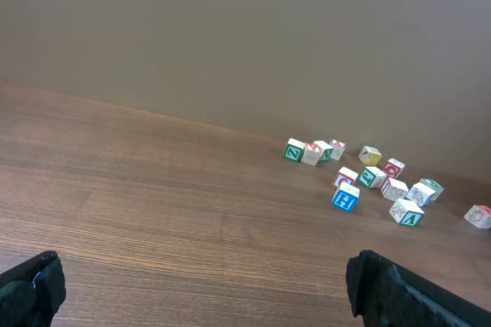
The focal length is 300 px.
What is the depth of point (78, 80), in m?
0.572
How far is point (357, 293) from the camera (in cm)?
9.3
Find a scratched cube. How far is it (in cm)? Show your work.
Pixel: (345, 199)
Edge pixels: (341, 207), (351, 186)
Size in the image = sqrt((351 - 341)**2 + (207 - 186)**2) = 23 px
Real size ~ 3.7 cm
Depth = focal length * real size / size in the image = 300 * 3.7 / 23 = 48.3 cm
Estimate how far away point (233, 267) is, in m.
0.316
